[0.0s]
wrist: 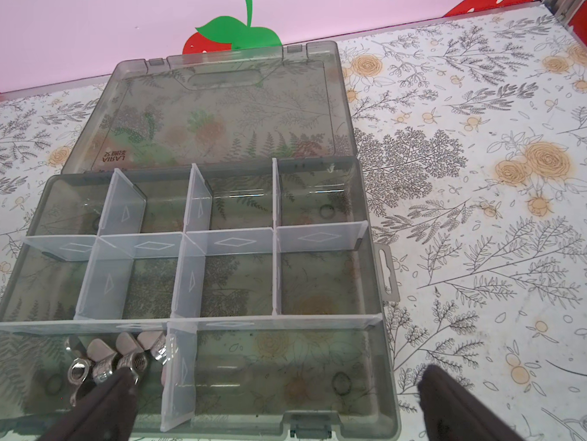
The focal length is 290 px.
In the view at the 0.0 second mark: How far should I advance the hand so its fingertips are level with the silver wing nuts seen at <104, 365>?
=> That'd be 9.8 cm.
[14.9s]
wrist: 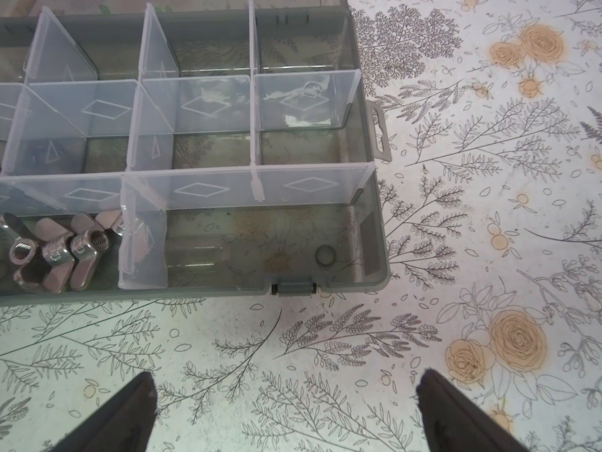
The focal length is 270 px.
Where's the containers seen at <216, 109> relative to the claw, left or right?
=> Left, judging by the image.
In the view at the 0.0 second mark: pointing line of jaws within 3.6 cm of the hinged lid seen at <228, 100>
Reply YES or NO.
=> NO
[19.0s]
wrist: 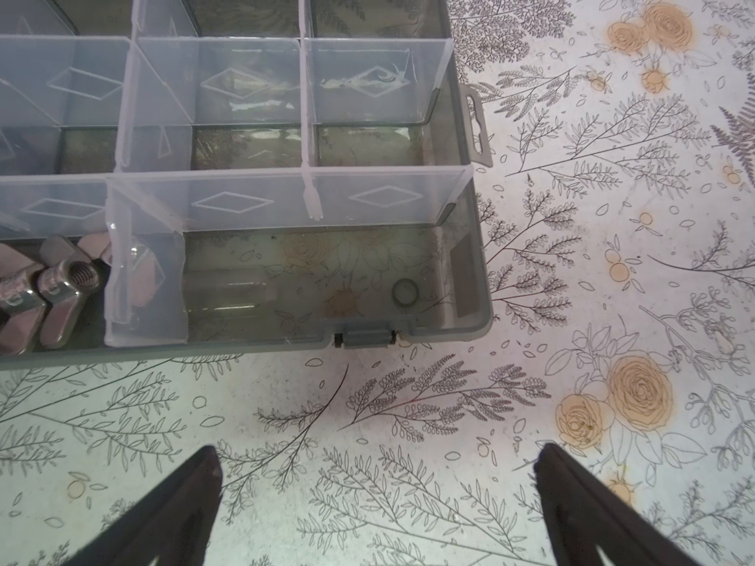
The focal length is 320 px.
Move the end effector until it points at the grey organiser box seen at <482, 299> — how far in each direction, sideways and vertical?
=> The offset is 4.6 cm to the right and 1.8 cm up.
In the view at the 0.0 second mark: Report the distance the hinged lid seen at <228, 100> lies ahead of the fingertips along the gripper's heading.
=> About 33.4 cm, forward only.
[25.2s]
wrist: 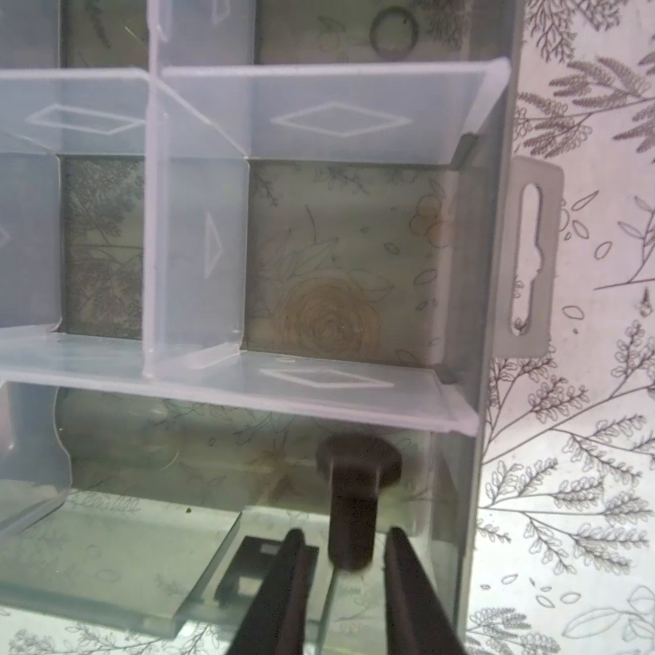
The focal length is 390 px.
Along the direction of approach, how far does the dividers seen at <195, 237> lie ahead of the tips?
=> It's 3.9 cm.
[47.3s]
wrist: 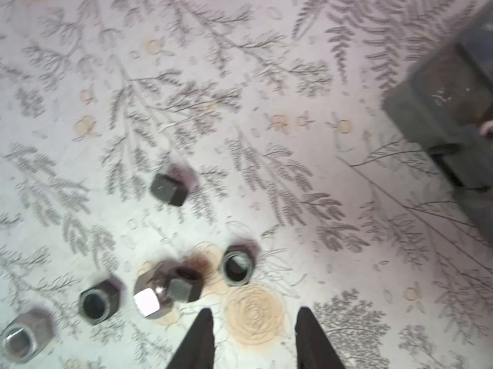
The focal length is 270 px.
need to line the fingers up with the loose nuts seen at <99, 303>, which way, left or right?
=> Should be left.
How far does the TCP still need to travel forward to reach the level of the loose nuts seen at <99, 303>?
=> Roughly 5.8 cm ahead of the tips.
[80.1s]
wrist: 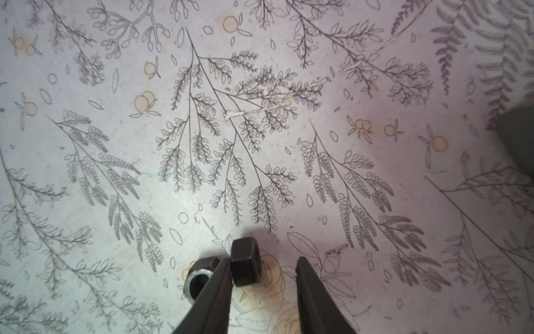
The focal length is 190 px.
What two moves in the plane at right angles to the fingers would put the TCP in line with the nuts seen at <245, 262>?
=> Correction is 0.8 cm to the left and 0.6 cm up.
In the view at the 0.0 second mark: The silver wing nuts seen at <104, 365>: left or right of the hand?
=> Looks like left.
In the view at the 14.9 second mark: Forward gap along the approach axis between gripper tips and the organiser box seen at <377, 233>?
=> 8.1 cm more.
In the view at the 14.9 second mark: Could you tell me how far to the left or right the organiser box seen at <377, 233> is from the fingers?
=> Close to 5.5 cm to the right.
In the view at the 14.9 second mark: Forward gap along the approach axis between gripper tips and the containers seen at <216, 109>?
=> Estimated 15.8 cm.
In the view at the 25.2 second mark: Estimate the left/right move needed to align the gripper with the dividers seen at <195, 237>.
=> My estimate is 3.8 cm to the left.
